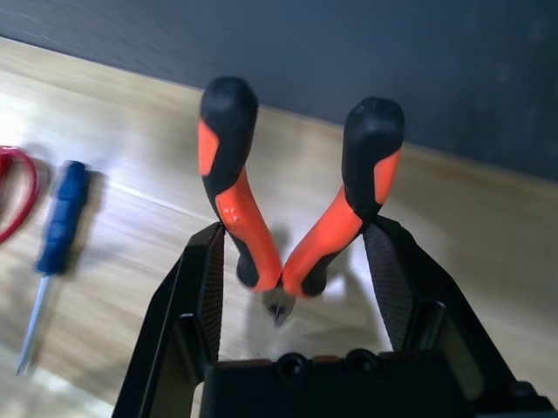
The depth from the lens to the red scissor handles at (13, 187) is 26.9 centimetres.
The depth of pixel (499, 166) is 21.8 centimetres.
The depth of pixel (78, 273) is 24.3 centimetres.
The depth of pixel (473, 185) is 22.6 centimetres.
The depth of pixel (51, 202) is 26.1 centimetres.
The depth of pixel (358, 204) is 10.4 centimetres.
